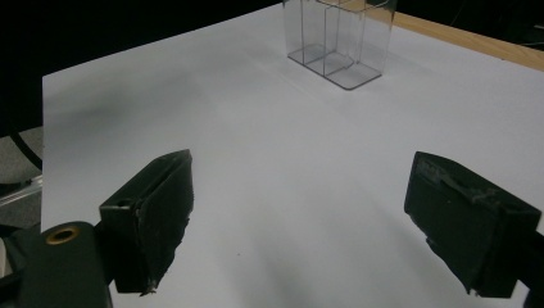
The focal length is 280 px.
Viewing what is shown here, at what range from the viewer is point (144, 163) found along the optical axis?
268 mm

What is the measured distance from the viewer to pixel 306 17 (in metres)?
0.32

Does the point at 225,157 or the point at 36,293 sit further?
the point at 225,157

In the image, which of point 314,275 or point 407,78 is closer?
point 314,275

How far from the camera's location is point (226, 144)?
0.28m

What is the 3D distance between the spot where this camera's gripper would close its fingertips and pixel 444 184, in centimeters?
5.3

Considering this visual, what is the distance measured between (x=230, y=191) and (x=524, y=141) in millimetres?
254

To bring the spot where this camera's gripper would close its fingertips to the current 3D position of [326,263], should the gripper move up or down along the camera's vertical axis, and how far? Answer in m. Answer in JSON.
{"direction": "down", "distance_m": 0.065}

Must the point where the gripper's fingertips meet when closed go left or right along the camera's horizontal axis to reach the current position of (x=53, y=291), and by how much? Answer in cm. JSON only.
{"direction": "left", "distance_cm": 4.5}

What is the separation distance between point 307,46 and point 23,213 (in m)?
1.28

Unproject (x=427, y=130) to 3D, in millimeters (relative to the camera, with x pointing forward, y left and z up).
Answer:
(260, -146, 22)

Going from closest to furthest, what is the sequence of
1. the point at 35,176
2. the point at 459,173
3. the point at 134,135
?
the point at 459,173 < the point at 134,135 < the point at 35,176

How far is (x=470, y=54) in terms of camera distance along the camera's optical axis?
34.8 cm

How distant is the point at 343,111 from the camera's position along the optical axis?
293 mm

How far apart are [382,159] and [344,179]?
0.04 meters

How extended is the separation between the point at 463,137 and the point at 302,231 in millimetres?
172

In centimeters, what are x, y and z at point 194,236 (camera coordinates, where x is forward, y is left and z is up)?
(20.6, 5.7, -6.1)

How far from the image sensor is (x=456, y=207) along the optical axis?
2.80 inches

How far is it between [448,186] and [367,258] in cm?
12.3

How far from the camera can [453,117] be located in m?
0.27

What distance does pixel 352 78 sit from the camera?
0.31 meters

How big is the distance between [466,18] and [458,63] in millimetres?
1246

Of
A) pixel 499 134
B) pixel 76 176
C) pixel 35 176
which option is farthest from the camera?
pixel 35 176

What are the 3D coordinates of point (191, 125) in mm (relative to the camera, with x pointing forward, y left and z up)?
(304, 87, 31)

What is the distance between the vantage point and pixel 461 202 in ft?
0.23

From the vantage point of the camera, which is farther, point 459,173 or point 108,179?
point 108,179

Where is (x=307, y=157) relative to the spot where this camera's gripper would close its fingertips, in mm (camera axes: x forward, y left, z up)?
(139, -23, 3)
